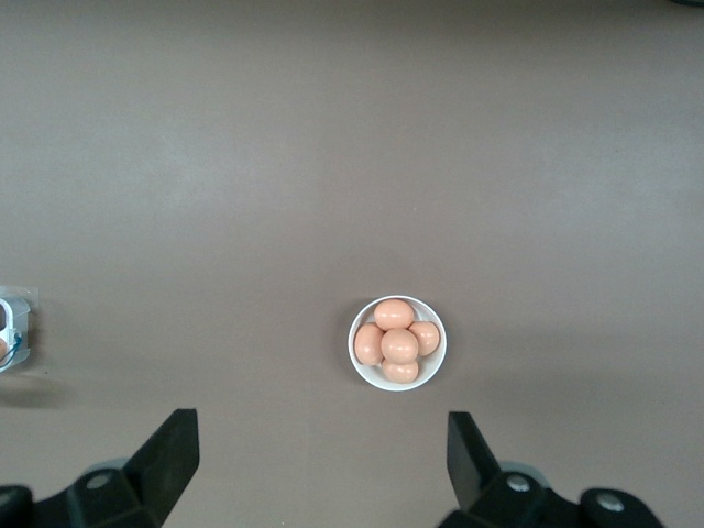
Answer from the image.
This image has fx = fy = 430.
> Left or right: where is the topmost egg at pixel [399, 345] relative to the jaws?
It's right for the topmost egg at pixel [399, 345].
> What is the distance between the camera and the topmost egg at pixel [399, 345]?
Somewhere near 48.6 centimeters.
